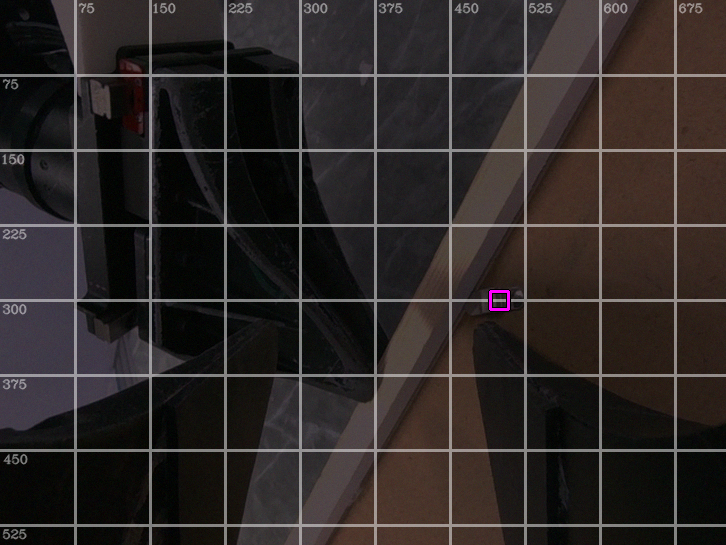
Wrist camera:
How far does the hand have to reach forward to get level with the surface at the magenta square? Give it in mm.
8 millimetres
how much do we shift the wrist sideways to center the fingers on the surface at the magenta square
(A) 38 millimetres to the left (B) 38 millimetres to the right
(B) 38 millimetres to the right
